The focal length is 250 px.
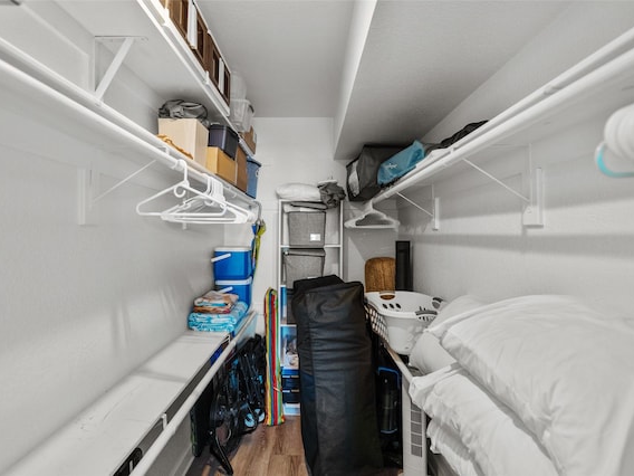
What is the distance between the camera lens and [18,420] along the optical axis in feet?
1.98

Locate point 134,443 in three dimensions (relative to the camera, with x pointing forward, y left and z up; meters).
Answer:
(0.66, 0.49, -0.55)

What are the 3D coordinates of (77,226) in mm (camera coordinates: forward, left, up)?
(772, 753, 37)

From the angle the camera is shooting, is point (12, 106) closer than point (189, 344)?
Yes

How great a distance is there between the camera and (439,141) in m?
1.57

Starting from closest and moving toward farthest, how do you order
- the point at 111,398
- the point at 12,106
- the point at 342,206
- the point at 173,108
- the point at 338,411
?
the point at 12,106
the point at 111,398
the point at 173,108
the point at 338,411
the point at 342,206

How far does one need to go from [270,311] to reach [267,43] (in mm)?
1766

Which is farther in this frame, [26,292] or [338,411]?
[338,411]

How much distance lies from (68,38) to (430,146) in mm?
1427

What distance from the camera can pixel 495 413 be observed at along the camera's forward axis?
59 cm

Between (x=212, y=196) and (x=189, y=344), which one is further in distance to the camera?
(x=189, y=344)

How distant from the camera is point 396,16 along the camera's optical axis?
2.55 ft

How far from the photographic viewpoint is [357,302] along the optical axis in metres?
1.58

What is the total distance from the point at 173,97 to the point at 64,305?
3.33 feet

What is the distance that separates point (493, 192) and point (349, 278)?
54.7 inches

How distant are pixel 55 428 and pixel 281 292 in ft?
4.92

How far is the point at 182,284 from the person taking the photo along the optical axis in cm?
147

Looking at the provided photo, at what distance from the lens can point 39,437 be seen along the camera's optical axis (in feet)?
2.14

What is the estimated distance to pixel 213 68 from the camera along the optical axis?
1.30 m

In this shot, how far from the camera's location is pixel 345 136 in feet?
5.71

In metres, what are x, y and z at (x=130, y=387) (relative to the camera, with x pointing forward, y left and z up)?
(0.91, 0.69, -0.55)

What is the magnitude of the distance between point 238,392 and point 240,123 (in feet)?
5.92

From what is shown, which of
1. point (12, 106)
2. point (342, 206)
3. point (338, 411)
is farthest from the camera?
point (342, 206)
